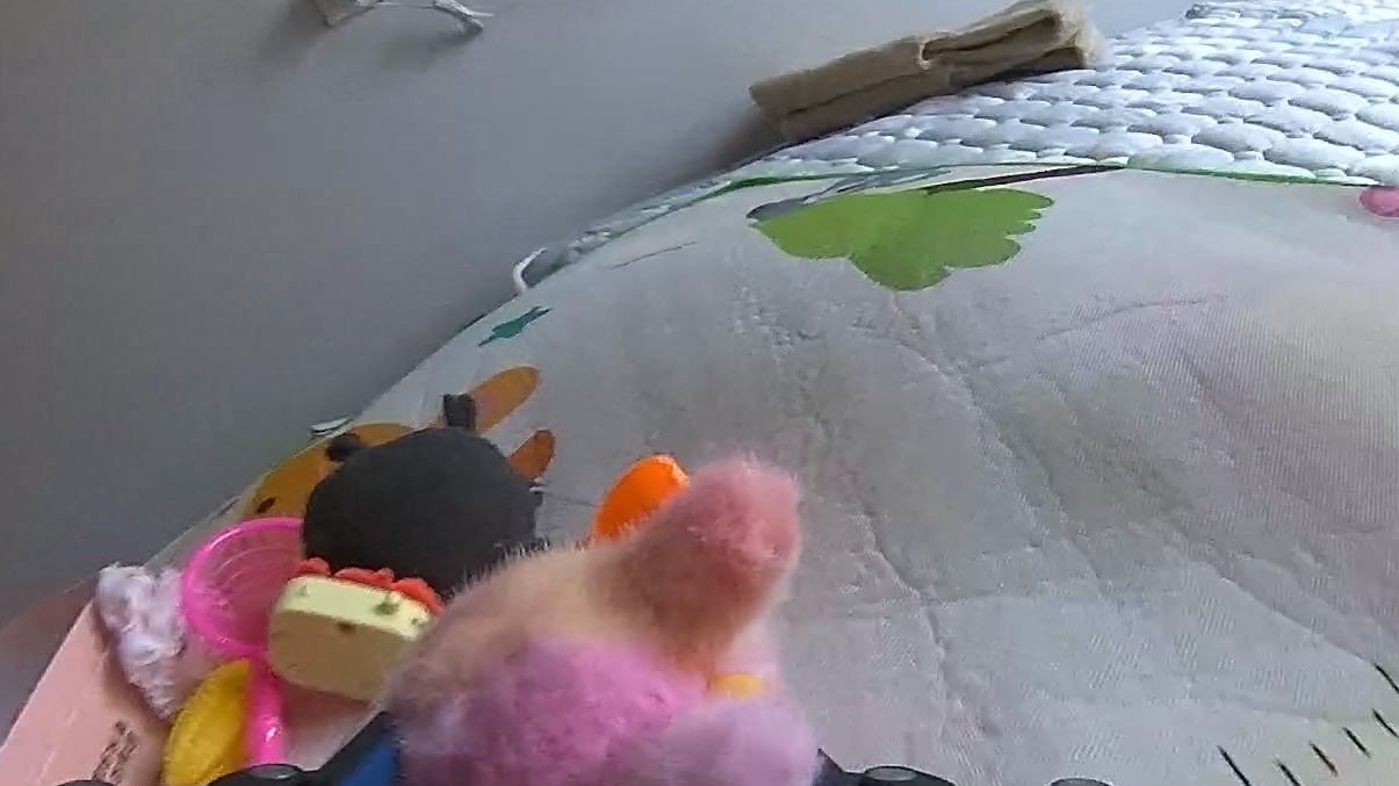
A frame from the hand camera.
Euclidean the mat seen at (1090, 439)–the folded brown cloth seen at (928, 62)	74.2 cm
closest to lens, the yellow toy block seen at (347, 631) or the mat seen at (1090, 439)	The mat
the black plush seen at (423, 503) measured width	7.8 cm
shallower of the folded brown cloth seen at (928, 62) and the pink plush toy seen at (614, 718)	The pink plush toy
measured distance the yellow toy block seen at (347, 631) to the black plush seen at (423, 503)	4.9 cm
